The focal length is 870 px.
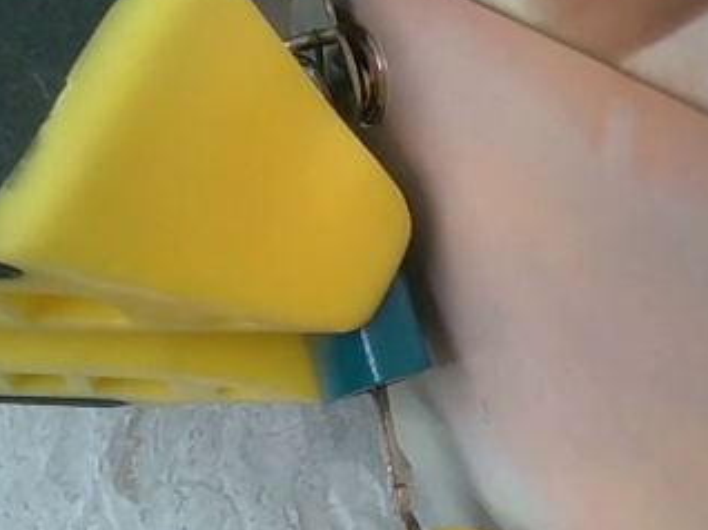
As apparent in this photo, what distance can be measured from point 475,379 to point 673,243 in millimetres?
36

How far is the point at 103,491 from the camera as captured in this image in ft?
0.821

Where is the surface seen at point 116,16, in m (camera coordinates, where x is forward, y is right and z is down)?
(0.072, -0.019, -0.020)

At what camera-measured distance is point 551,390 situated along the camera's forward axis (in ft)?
0.276

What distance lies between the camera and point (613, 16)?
0.065m

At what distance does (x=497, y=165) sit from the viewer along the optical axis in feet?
0.278

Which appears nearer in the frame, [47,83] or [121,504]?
[47,83]

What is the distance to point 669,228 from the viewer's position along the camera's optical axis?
65 mm

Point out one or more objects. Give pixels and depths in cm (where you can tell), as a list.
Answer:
- key [397, 464]
- padlock [372, 359]: 10.0 cm

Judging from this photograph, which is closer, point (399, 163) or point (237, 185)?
point (237, 185)

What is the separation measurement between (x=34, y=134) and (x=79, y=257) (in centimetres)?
1.0

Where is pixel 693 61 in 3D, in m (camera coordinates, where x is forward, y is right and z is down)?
(0.060, 0.024, -0.014)

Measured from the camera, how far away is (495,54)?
0.080 m

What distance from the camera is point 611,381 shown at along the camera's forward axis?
0.076 metres

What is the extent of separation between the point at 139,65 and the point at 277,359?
0.045 metres

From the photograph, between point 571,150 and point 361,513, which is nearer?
point 571,150

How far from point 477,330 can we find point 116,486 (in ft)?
0.601

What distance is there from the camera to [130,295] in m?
0.077
